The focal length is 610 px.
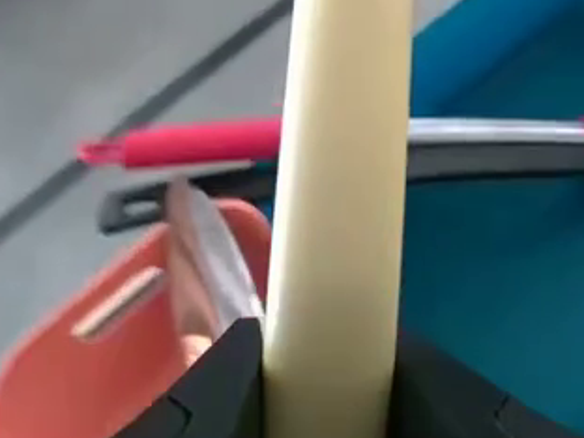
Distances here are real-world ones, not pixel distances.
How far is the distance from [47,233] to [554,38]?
4.782 feet

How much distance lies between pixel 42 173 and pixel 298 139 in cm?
176.0

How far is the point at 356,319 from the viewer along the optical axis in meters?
0.083

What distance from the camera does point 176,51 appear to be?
1811 millimetres

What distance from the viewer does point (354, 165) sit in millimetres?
85

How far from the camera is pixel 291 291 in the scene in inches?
3.29

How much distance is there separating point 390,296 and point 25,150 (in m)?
1.868

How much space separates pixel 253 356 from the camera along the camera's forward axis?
0.088 metres

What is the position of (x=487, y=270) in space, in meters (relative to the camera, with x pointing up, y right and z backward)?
(-0.025, 0.094, -0.298)

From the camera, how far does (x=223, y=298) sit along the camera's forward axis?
9.74 inches

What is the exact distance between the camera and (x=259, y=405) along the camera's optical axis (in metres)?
0.083

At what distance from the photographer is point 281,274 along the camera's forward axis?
0.279 feet

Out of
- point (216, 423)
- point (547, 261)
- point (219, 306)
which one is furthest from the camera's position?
point (547, 261)

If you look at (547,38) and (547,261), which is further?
(547,38)

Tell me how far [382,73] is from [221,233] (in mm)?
173

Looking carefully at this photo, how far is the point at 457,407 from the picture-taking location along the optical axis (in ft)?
0.238

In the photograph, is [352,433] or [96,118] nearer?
[352,433]

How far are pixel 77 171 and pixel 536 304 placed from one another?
1555 mm

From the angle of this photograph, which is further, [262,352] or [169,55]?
[169,55]

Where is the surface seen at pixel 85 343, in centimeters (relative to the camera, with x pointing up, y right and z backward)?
(-5.6, -9.4, -26.7)

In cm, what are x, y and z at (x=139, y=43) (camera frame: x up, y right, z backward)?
(54.2, -47.6, -187.7)

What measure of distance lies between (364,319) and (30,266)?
160.2 cm

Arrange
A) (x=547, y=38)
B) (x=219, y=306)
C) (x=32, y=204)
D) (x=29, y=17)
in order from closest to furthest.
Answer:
(x=219, y=306) < (x=547, y=38) < (x=32, y=204) < (x=29, y=17)
